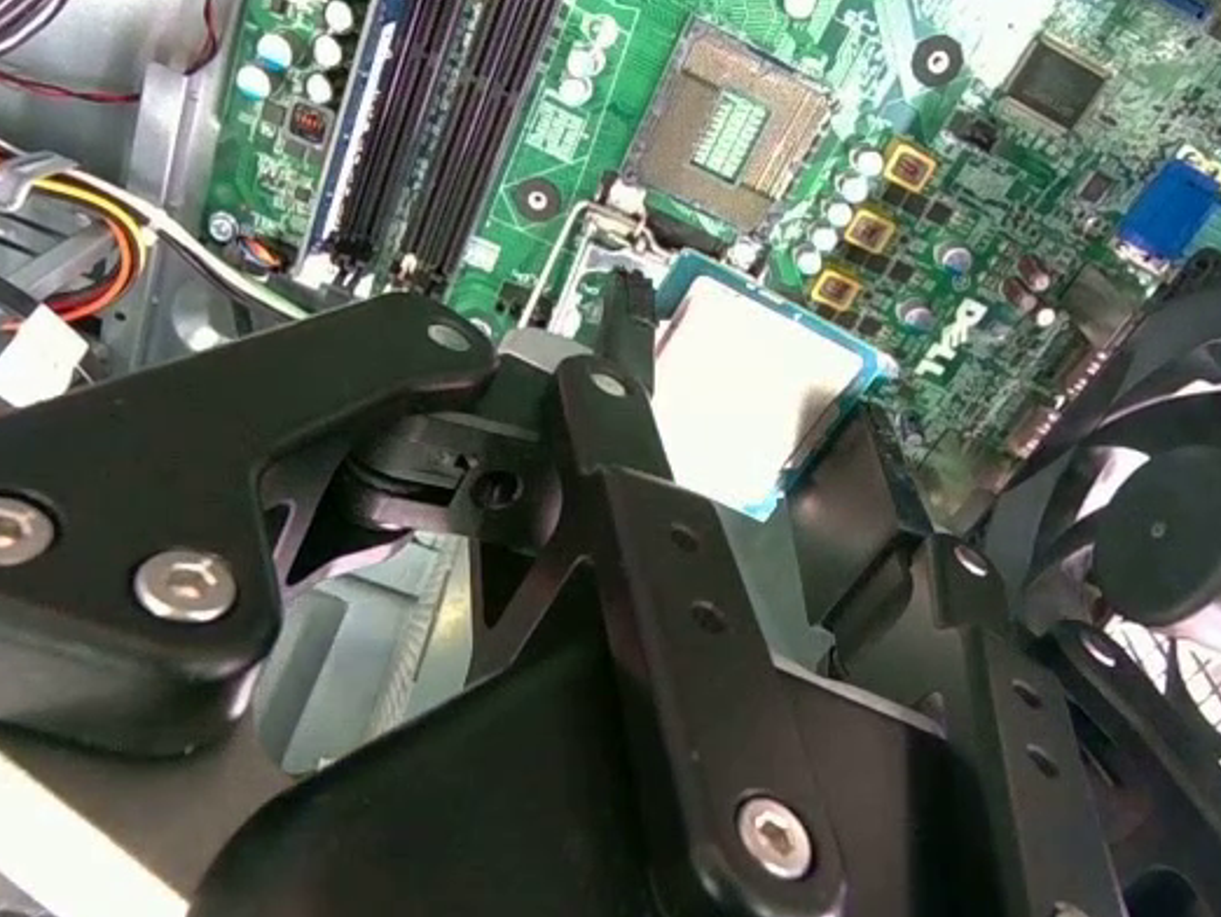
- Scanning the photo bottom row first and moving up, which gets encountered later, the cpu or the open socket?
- The open socket
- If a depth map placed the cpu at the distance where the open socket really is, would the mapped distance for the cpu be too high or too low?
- Too high
